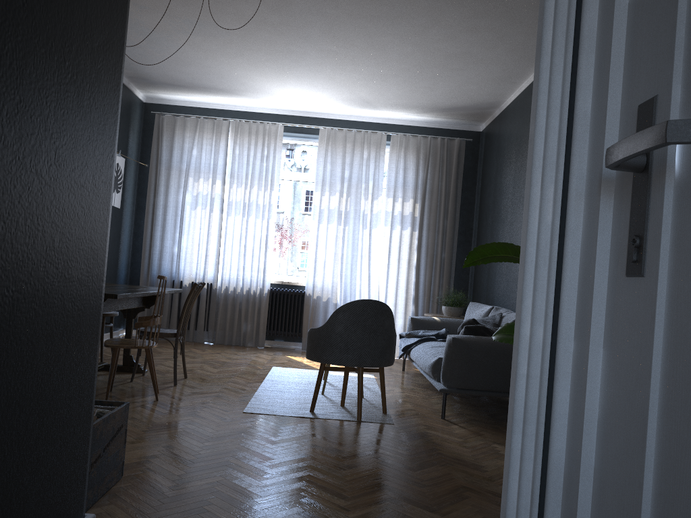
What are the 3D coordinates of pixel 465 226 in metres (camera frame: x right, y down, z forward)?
(1.53, -0.53, 7.62)

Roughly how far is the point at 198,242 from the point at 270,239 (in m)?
0.91

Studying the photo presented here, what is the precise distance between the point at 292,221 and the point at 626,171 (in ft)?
23.5

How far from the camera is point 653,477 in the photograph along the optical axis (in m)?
0.65

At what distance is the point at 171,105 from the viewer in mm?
7568

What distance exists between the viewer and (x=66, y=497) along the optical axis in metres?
1.83

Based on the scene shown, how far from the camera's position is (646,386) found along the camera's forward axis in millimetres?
661

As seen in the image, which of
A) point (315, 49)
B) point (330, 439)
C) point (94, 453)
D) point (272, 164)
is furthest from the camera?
point (272, 164)

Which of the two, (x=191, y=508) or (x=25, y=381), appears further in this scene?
(x=191, y=508)

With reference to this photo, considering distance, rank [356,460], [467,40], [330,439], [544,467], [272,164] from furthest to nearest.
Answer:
1. [272,164]
2. [467,40]
3. [330,439]
4. [356,460]
5. [544,467]

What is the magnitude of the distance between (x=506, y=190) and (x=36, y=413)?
5.46 metres

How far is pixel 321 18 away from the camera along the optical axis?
480 cm

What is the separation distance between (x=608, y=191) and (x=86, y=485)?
1882 millimetres

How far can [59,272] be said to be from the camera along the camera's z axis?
166 centimetres

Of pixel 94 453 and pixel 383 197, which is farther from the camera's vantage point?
pixel 383 197

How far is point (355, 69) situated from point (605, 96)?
5.40m

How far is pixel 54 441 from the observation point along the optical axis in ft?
5.63

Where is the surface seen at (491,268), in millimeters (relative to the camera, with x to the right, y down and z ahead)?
(1616, -5, 6618)

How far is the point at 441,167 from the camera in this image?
7.45 m

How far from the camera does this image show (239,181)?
736cm

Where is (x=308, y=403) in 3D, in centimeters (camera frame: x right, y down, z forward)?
(-27, 98, 435)

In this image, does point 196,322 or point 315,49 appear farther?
point 196,322

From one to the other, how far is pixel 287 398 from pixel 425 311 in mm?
3281
